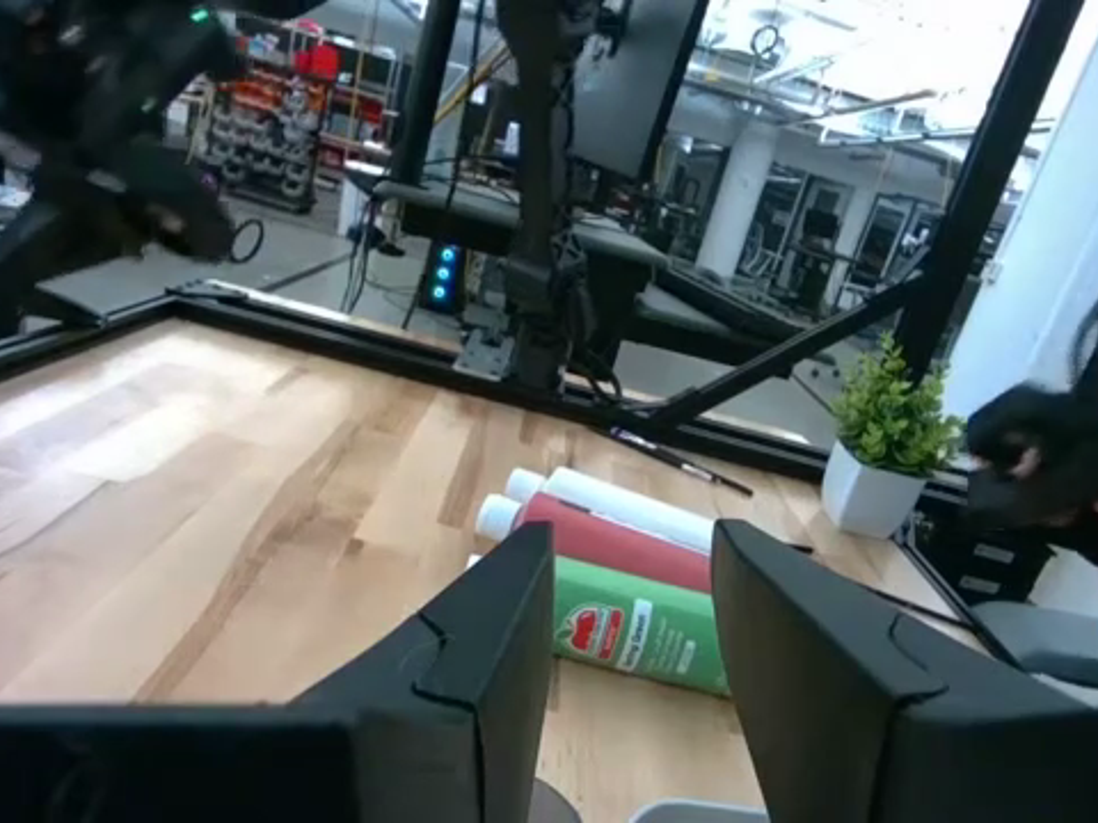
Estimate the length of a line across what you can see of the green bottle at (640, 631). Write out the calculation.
True size: about 4.8 cm
Edges: (630, 672), (653, 581)
Size in the image = sqrt((653 - 630)^2 + (672 - 581)^2) = 94 px
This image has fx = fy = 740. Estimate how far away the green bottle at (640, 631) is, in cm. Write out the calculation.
Distance = focal length * true size / size in the image = 740 * 4.8 / 94 = 37.8 cm
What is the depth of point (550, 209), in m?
0.679
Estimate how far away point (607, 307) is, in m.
1.143
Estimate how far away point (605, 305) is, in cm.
113.9
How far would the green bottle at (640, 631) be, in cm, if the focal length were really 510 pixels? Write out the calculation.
Distance = focal length * true size / size in the image = 510 * 4.8 / 94 = 26.0 cm
